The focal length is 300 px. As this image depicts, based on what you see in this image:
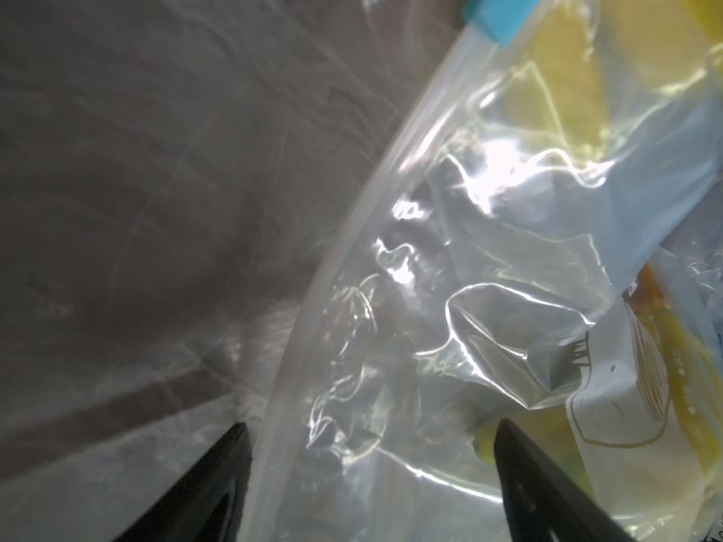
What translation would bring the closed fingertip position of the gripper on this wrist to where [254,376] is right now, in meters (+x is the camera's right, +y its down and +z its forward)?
(-0.043, -0.013, 0.016)

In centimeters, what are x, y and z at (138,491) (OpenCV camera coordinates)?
(-7.3, 6.8, 10.5)

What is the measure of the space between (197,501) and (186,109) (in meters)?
0.09

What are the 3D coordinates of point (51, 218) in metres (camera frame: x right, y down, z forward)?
(-0.073, -0.012, 0.075)

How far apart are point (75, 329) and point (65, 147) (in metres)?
0.04

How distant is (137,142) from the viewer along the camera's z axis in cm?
7.8

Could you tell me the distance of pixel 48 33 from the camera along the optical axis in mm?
66

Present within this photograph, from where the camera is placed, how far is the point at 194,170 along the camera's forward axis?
0.278 ft

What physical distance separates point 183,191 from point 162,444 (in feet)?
0.26

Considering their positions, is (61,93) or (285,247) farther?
(285,247)

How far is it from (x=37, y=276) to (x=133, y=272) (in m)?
0.02

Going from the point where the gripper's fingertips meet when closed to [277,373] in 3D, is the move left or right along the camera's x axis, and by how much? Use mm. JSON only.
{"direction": "left", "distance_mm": 36}

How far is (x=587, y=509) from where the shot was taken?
0.202ft

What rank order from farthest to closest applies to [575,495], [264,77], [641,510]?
[641,510] > [264,77] > [575,495]

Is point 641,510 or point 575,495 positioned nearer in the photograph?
point 575,495

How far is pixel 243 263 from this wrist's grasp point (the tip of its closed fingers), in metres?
0.07

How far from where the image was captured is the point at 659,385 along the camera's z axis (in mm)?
166

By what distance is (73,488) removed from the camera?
0.312 feet

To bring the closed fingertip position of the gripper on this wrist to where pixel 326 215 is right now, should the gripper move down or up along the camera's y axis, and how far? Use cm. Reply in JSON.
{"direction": "up", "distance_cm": 6.7}

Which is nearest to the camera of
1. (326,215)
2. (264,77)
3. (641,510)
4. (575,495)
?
(575,495)

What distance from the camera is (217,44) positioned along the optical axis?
79 millimetres

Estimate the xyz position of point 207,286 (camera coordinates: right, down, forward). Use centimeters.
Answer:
(-4.7, 0.4, 9.6)

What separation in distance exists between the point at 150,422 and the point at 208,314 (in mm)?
37

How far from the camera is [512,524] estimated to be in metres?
0.09

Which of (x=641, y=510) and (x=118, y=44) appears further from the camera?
(x=641, y=510)

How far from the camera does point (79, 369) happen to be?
87 mm

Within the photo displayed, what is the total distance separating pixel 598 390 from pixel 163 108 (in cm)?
21.7
